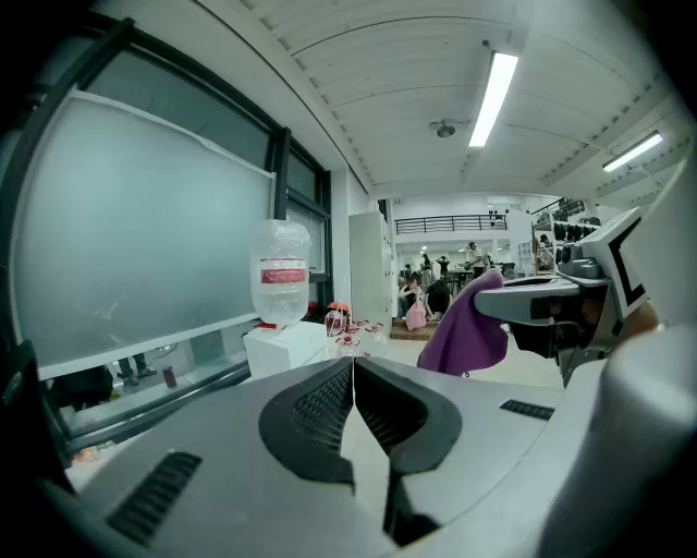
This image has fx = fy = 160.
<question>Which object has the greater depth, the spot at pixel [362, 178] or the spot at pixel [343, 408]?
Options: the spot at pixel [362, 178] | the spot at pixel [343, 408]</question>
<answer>the spot at pixel [362, 178]</answer>
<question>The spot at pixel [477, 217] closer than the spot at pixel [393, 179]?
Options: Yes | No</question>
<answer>No</answer>
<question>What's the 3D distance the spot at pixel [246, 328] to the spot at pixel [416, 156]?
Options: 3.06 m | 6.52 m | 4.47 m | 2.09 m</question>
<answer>3.06 m</answer>
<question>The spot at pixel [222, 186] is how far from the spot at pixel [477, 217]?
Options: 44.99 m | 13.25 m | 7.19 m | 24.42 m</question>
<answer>7.19 m</answer>
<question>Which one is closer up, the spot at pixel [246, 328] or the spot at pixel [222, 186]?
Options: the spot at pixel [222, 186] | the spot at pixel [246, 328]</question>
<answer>the spot at pixel [222, 186]</answer>
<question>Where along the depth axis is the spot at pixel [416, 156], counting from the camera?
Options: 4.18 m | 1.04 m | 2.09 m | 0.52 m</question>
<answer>2.09 m</answer>
